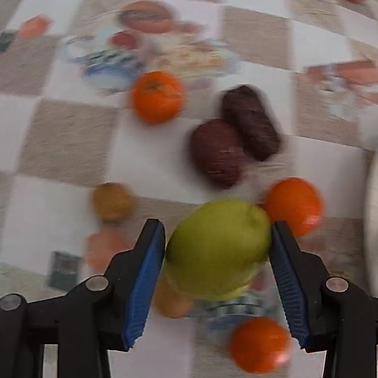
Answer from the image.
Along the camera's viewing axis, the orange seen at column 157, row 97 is 188 millimeters out.
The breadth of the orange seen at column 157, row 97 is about 36 millimeters.
